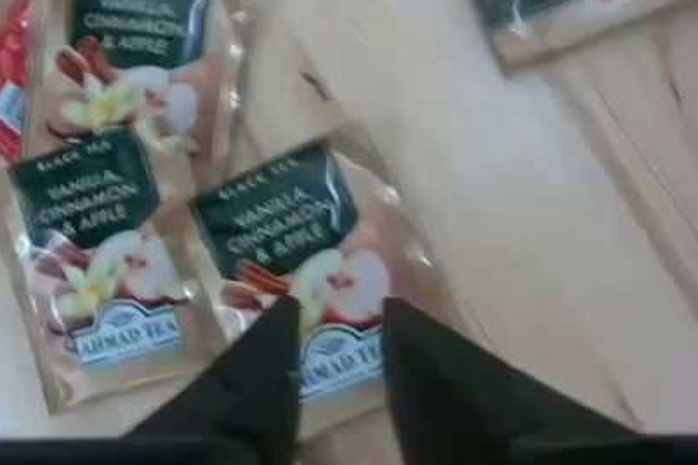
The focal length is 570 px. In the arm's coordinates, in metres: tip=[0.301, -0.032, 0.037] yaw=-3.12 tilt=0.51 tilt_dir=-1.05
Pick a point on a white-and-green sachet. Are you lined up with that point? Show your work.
White-and-green sachet: pixel (329, 323)
Where the gripper would land: (370, 302)
Error right in the image ≈ -0.012 m
Error up in the image ≈ -0.006 m
Image right, in the arm's axes = (cos(yaw), sin(yaw)) = (cos(-3.12), sin(-3.12)) = (-1.000, -0.022)
Image up, in the arm's axes = (-sin(yaw), cos(yaw)) = (0.022, -1.000)
Move = error right × image right + error up × image up = -0.012 × (-1.000, -0.022) + (-0.006) × (0.022, -1.000) = (0.012, 0.006) m
Target = tip + move = (0.301, -0.032) + (0.012, 0.006) = (0.313, -0.026) m
Length of the move = √(0.012² + 0.006²) = 0.013 m
Lined up (within 0.02 m)? 0.013 < 0.02, so yes
